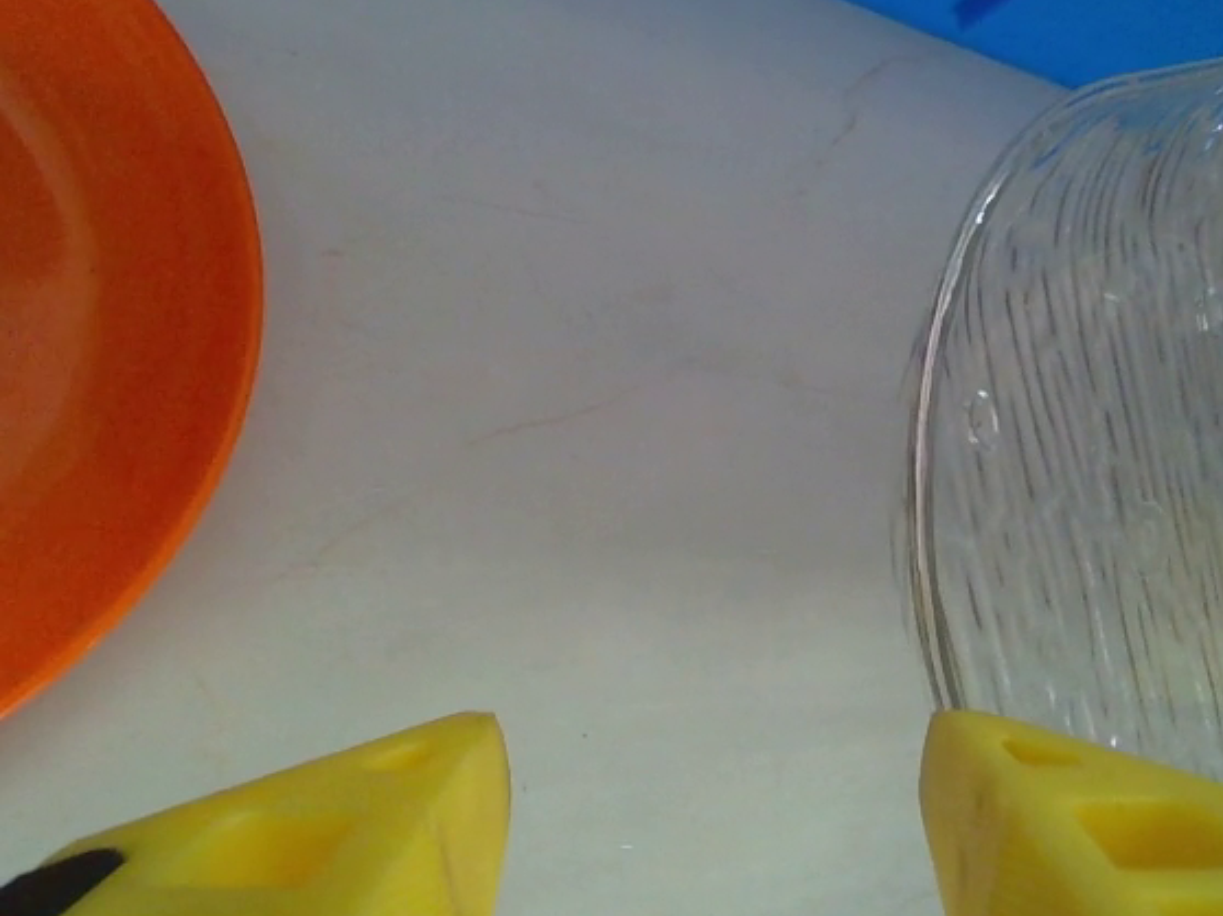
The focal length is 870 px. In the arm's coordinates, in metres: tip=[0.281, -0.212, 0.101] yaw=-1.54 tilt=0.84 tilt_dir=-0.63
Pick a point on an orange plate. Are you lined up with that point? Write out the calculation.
Orange plate: pixel (128, 233)
Going straight down, the gripper lands at: (466, 689)
Gap right in the image ~ -0.061 m
Gap up in the image ~ 0.075 m
Image right, in the arm's axes = (cos(yaw), sin(yaw)) = (cos(-1.54), sin(-1.54)) = (0.031, -1.000)
Image up, in the arm's axes = (-sin(yaw), cos(yaw)) = (1.000, 0.031)
Move = gap right * image right + gap up * image up = -0.061 * (0.031, -1.000) + 0.075 * (1.000, 0.031) = (0.073, 0.063) m
Goal = tip + move = (0.281, -0.212) + (0.073, 0.063) = (0.354, -0.149) m
Length of the move = sqrt(0.073**2 + 0.063**2) = 0.096 m
Lined up (within 0.02 m)? 0.096 >= 0.02, so no
